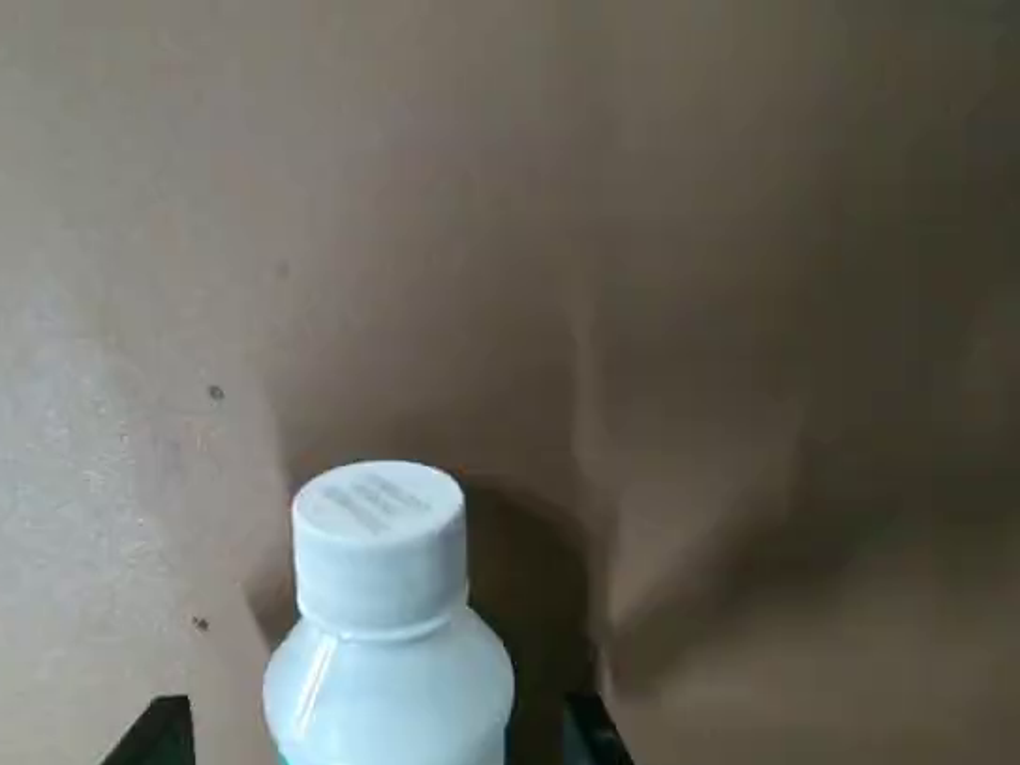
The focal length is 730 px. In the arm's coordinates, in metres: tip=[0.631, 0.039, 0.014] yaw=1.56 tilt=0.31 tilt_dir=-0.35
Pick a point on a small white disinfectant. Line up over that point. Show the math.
Small white disinfectant: at (386, 641)
Going straight down, the gripper lands at: (383, 709)
Offset right in the image ≈ 0.007 m
Offset up in the image ≈ 0.039 m
Image right, in the arm's axes = (cos(yaw), sin(yaw)) = (cos(1.56), sin(1.56)) = (0.011, 1.000)
Image up, in the arm's axes = (-sin(yaw), cos(yaw)) = (-1.000, 0.011)
Move = offset right · image right + offset up · image up = 0.007 · (0.011, 1.000) + 0.039 · (-1.000, 0.011) = (-0.039, 0.007) m
Target = tip + move = (0.631, 0.039) + (-0.039, 0.007) = (0.592, 0.046) m
Length of the move = √((-0.039)² + 0.007²) = 0.040 m
Lined up before the move (within 0.02 m)? 0.040 ≥ 0.02, so no
